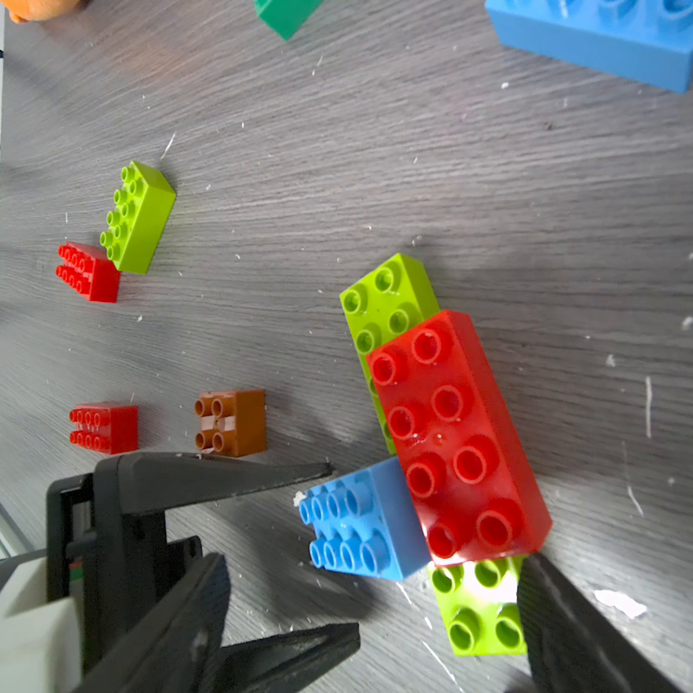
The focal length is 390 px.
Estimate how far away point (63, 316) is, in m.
0.397
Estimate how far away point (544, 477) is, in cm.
13.2
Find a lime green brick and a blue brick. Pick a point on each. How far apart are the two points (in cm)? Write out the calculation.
Lime green brick: pixel (144, 198), depth ≈ 26.0 cm
Blue brick: pixel (360, 511), depth ≈ 12.1 cm
Offset across the image ≈ 20.7 cm
Depth offset = 26.0 - 12.1 = 13.9 cm
Straight-line distance = √(offset across the image² + depth offset²) = √(20.7² + 13.9²) = 24.9 cm
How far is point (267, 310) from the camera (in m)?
0.216
